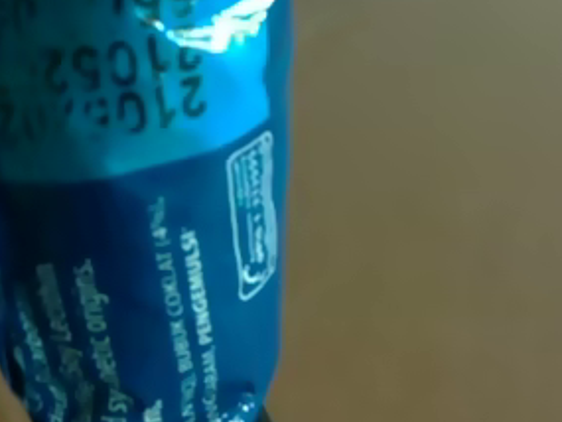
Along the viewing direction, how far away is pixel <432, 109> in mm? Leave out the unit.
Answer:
215
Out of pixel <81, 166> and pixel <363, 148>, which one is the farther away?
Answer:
pixel <363, 148>
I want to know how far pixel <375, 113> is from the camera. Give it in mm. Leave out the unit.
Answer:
215
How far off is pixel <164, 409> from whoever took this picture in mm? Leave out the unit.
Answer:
62
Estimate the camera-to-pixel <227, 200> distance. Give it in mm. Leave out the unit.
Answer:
60
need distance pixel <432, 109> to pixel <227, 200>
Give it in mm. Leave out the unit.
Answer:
167
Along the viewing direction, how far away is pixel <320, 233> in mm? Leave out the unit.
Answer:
236
